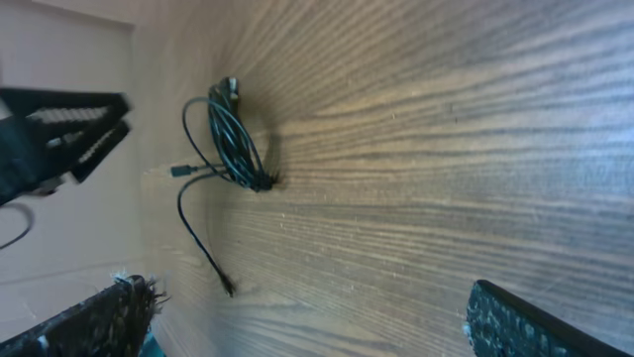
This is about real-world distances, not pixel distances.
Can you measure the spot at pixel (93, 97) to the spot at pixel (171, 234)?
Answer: ~16.6in.
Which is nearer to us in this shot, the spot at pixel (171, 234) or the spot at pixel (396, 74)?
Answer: The spot at pixel (396, 74).
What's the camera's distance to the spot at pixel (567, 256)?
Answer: ~5.2in.
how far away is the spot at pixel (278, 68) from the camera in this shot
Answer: ~11.7in.
